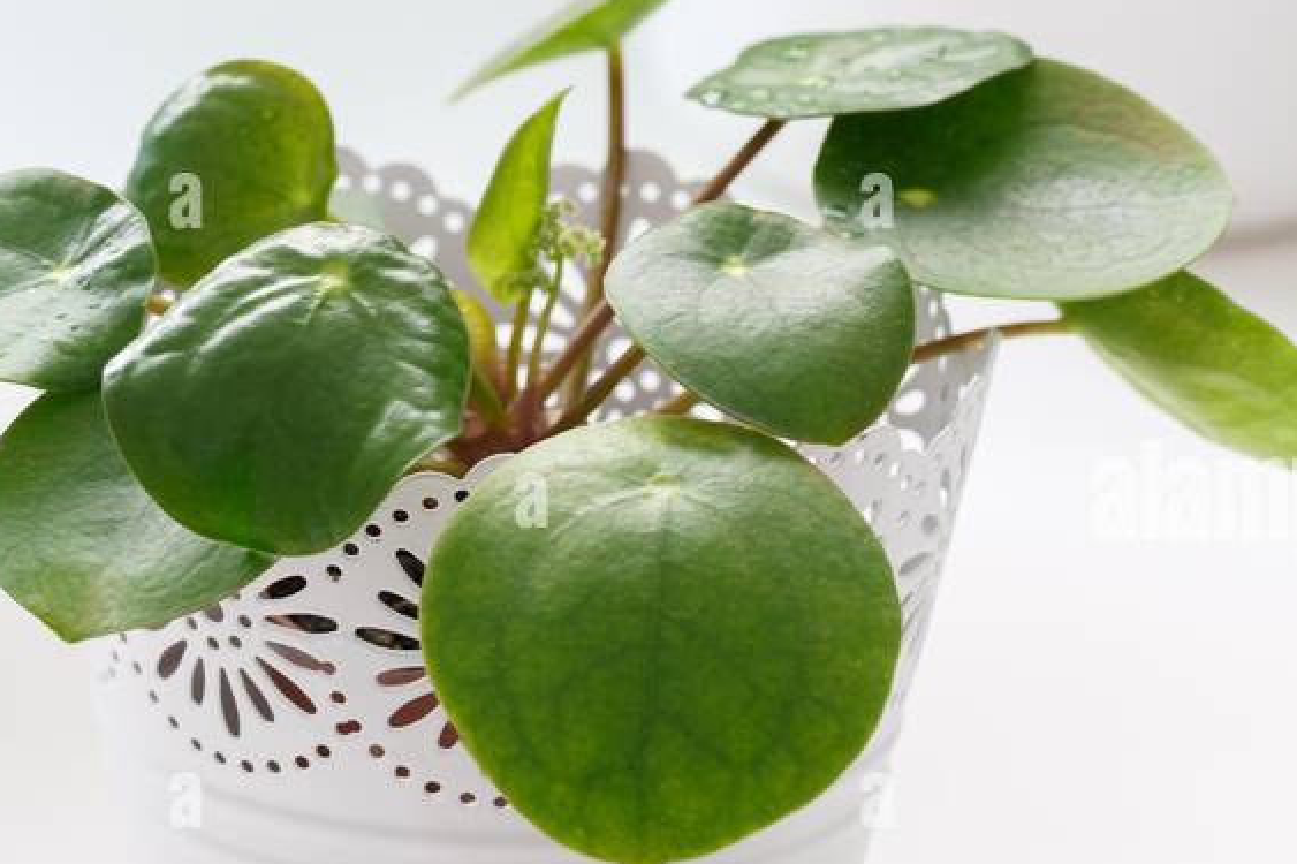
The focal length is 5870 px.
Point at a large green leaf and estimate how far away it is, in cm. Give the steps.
Pixel: (660, 634)
Edges: (425, 625), (899, 646)
Span in pixels = sqrt((899 - 425)^2 + (646 - 625)^2) = 474 px
True span: about 6.2 cm
Depth = focal length * true span / span in pixels = 5870 * 6.2 / 474 = 76.8 cm
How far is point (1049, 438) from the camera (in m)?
1.137
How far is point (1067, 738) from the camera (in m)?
1.021
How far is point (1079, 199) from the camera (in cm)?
83.2
